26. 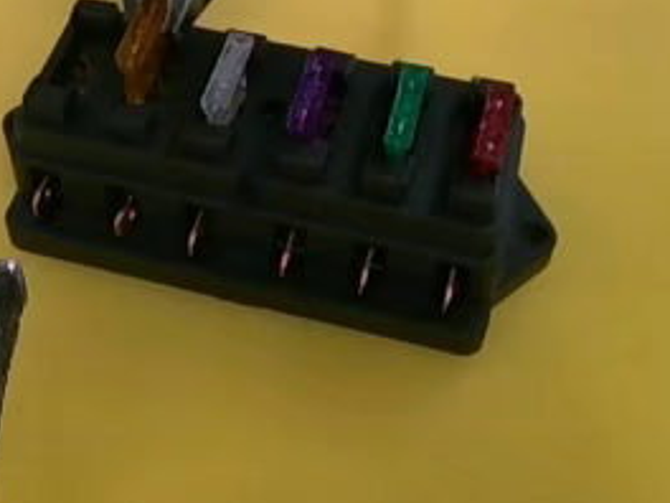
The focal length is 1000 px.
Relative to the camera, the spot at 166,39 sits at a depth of 16.7 centimetres.
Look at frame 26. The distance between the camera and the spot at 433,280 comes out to 17.3 centimetres.
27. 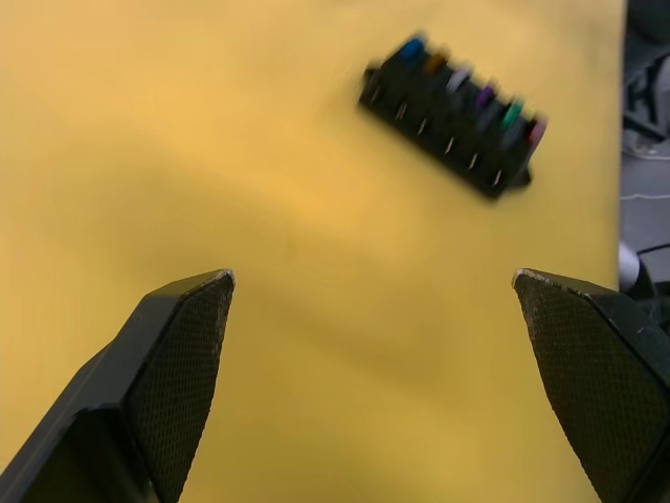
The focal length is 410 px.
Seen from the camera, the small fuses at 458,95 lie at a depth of 20.2 centimetres.
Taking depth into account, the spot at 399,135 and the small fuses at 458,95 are 3.4 centimetres apart.
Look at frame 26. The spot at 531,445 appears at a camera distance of 17.3 centimetres.
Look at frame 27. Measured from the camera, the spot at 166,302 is 7.3 centimetres away.
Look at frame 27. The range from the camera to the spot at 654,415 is 5.9 centimetres.
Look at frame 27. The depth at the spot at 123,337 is 6.6 centimetres.
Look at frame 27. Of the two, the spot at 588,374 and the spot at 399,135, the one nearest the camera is the spot at 588,374.
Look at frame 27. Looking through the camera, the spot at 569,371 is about 8.0 centimetres away.
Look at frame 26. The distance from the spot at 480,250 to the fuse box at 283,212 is 3.3 centimetres.
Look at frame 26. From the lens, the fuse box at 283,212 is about 16.8 centimetres away.
